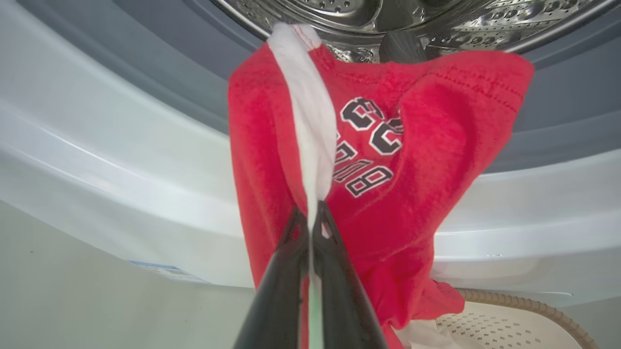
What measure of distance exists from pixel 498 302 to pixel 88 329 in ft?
1.978

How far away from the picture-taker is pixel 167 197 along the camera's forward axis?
0.511ft

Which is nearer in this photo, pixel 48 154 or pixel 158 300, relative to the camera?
pixel 48 154

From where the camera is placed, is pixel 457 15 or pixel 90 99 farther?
pixel 457 15

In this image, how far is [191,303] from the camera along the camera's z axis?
392 mm

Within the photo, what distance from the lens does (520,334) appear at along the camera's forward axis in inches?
10.72

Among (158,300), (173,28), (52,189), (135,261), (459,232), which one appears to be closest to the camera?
(173,28)

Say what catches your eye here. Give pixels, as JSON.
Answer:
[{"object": "blue label", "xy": [165, 271]}]

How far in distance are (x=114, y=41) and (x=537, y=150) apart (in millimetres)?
192

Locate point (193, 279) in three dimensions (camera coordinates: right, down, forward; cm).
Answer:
(-18.7, 14.6, 36.9)

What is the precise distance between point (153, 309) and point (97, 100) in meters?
0.412

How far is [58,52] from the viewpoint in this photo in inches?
3.30

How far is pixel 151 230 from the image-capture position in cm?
18.5

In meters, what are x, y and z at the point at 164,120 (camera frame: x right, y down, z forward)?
(-0.072, -0.032, 0.112)

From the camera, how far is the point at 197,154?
13.1 centimetres

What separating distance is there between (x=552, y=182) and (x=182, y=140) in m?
0.211

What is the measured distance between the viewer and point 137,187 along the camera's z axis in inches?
5.76

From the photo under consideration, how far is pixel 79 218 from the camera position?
0.174 m
